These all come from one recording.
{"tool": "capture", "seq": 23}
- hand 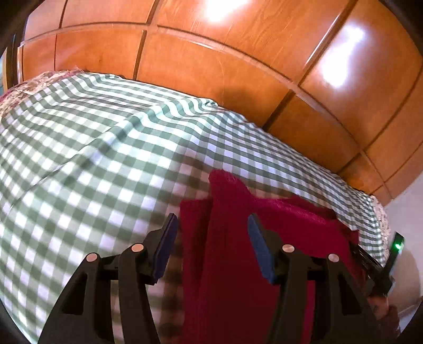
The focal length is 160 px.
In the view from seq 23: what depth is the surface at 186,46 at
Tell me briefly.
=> Roughly 280 mm from the viewpoint.
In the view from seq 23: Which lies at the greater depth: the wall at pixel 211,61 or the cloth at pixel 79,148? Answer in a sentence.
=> The wall is the farther one.
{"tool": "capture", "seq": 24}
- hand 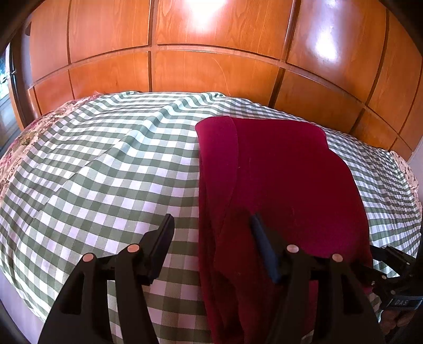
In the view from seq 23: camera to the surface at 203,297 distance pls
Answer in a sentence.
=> Its depth is about 119 mm.
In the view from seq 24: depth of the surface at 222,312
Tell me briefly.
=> 92 mm or so.
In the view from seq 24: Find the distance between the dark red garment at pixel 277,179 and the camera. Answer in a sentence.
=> It's 162 mm away.
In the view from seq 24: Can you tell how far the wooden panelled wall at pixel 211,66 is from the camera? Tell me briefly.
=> 382 mm or so.
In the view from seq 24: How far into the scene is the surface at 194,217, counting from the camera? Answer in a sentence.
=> It's 166 mm away.
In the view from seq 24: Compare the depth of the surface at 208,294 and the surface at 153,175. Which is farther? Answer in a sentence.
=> The surface at 153,175 is more distant.
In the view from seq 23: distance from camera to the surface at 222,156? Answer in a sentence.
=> I'd estimate 244 mm.
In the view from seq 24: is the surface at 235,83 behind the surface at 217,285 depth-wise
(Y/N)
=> Y
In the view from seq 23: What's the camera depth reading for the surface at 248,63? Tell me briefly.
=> Estimated at 300 mm.
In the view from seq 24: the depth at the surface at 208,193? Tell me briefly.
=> 148 mm, roughly.
